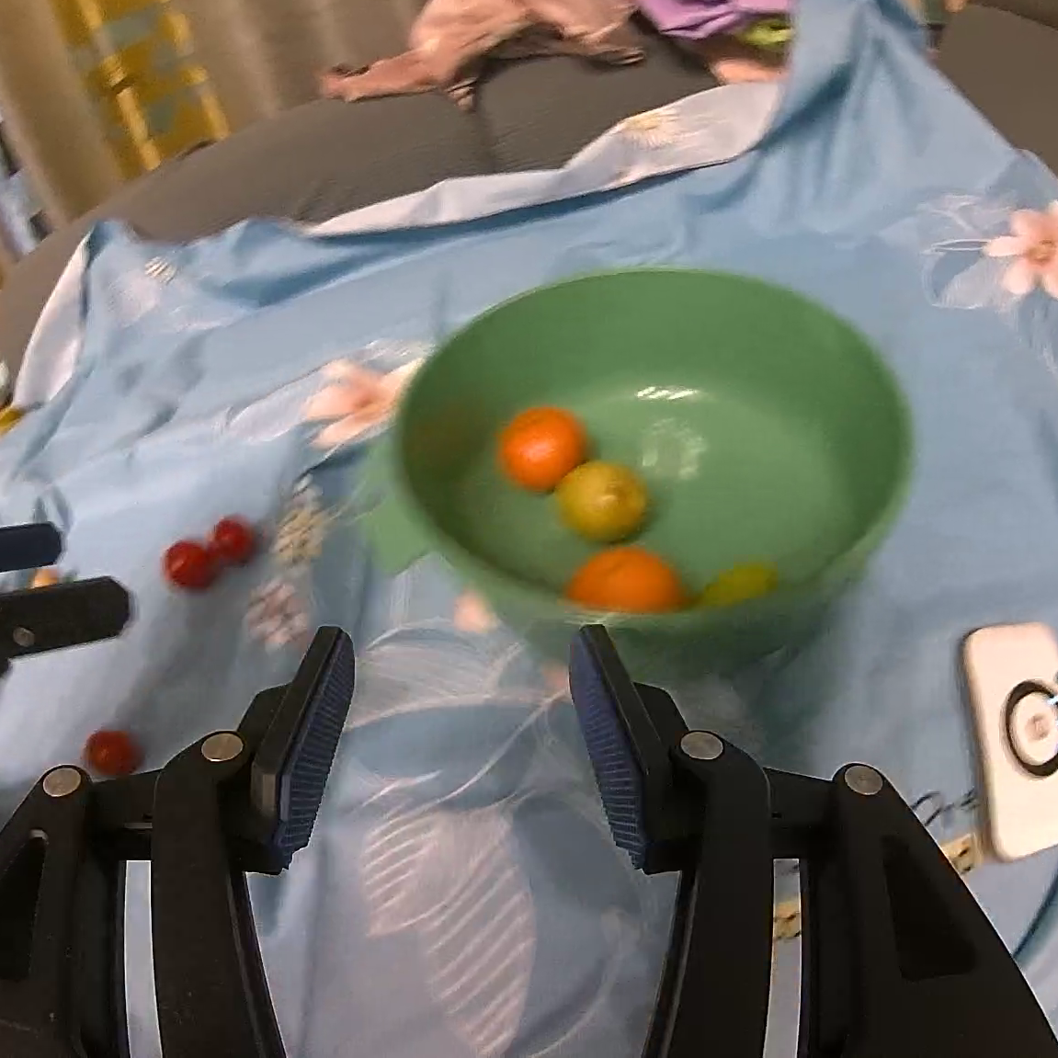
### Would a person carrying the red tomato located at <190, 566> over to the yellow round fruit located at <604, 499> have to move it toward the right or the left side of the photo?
Right.

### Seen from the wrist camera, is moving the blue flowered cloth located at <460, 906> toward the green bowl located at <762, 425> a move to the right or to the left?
Right.

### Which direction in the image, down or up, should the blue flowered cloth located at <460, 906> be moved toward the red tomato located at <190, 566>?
Up.

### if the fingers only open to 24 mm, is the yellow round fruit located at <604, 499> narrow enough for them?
No.

